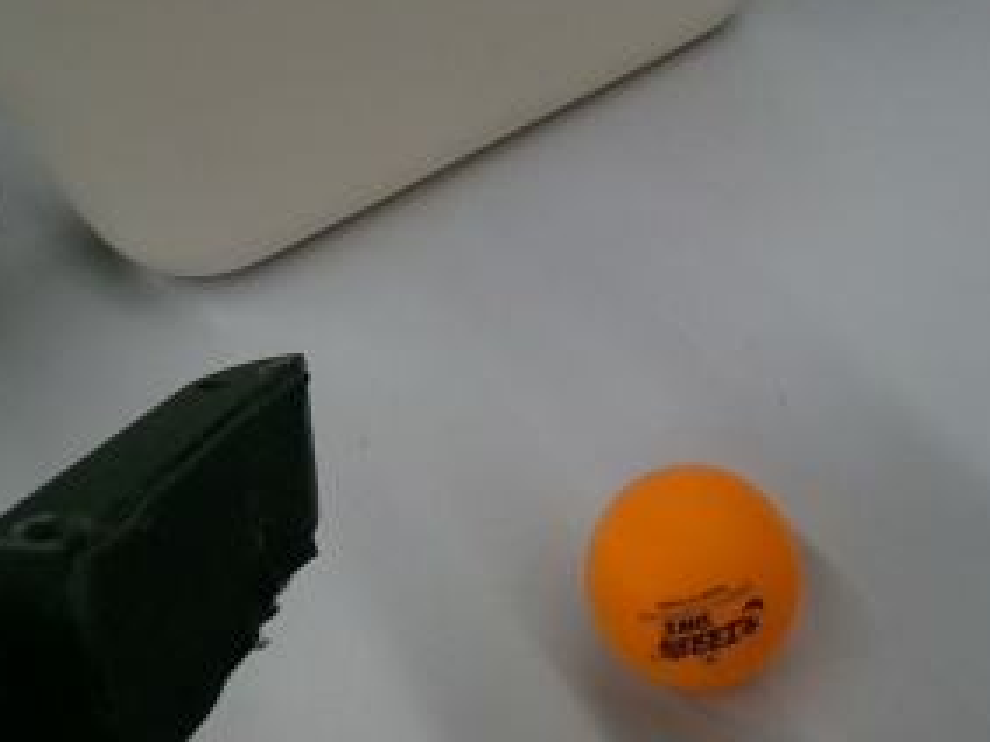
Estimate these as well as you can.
Input: How wide is the orange ball, so I know how far to open the claw? I need it in m.
Output: 0.038 m
Input: How far is the orange ball from me, looking through this camera? I need it in m.
Output: 0.129 m
